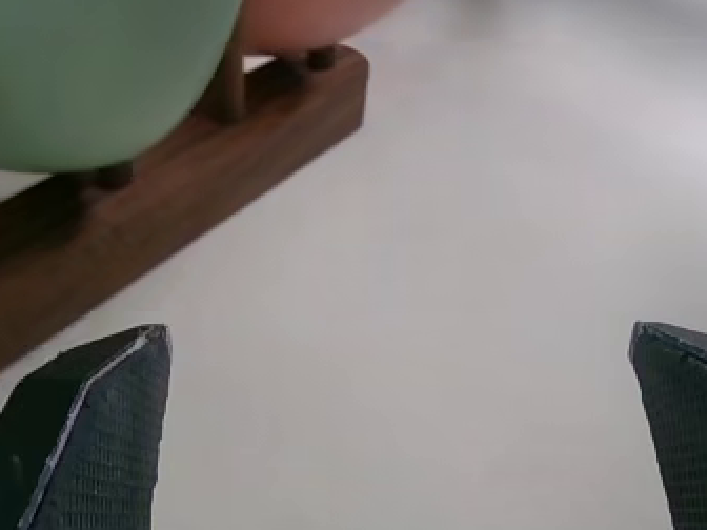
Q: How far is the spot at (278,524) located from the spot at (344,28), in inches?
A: ~4.9 in
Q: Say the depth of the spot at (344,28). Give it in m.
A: ~0.208 m
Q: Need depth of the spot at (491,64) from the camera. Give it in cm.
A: ~26.2 cm
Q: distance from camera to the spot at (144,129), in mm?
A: ~153 mm
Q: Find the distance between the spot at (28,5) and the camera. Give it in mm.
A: ~121 mm
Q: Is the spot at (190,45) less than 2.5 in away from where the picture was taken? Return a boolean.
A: False
